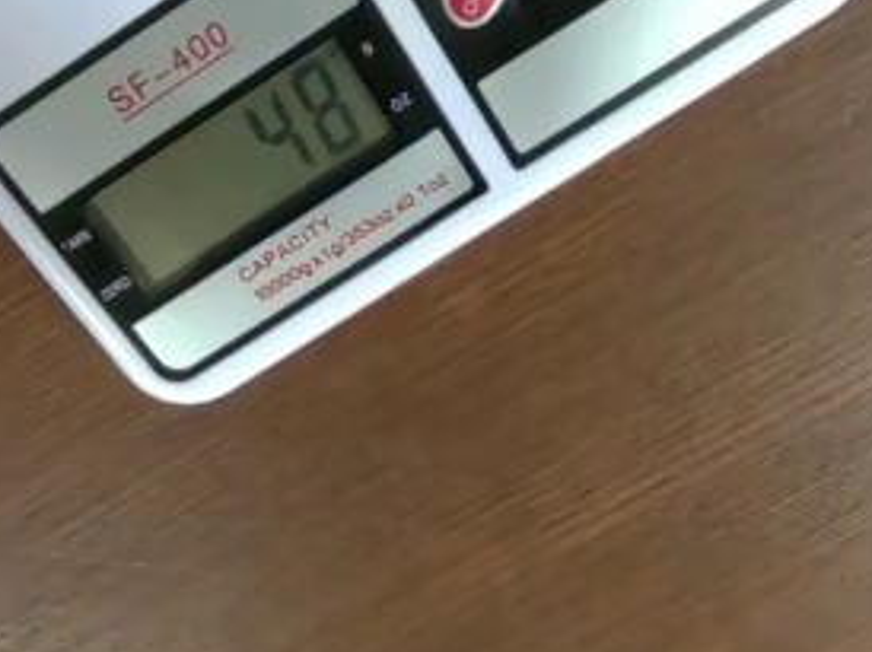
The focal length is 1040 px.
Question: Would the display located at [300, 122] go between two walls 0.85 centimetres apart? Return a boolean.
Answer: false

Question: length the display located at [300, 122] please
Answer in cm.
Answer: 5 centimetres

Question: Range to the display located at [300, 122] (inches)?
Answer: 7 inches

